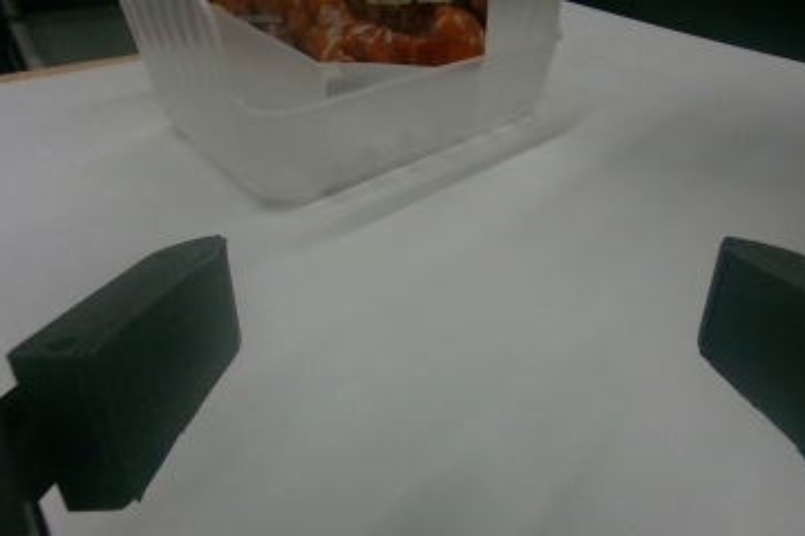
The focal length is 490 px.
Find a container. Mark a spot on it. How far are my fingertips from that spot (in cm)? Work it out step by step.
Where the fingertips would meet: pixel (457, 247), depth ≈ 10.8 cm
Container: pixel (305, 126), depth ≈ 20.9 cm
Ahead = object depth - fingertip depth = 20.9 - 10.8 = 10.1 cm
Right of the fingertips ≈ -6.1 cm
Down from the fingertips ≈ -5.7 cm
Total distance = √(ahead² + right² + down²) = √(10.1² + (-6.1)² + (-5.7)²) = 13.1 cm
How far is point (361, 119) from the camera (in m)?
0.22
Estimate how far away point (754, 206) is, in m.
0.28
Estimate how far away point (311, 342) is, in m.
0.17
